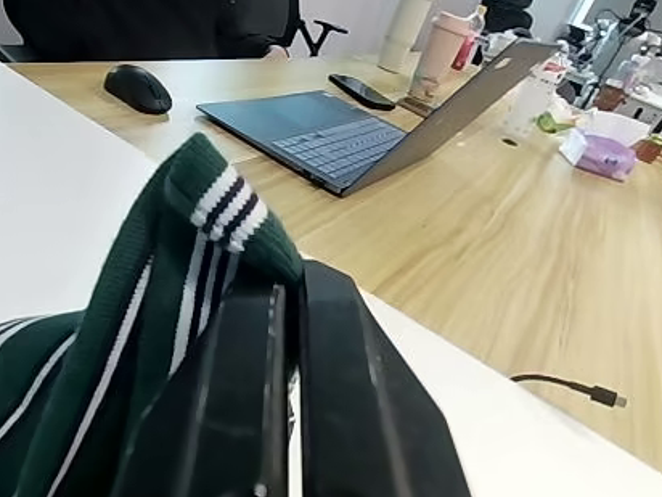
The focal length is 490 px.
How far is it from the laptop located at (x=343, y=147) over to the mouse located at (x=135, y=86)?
29.0 cm
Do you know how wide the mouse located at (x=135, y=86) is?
5.1 cm
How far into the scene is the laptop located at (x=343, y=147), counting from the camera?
68.8 cm
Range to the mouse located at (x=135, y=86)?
63.6 cm
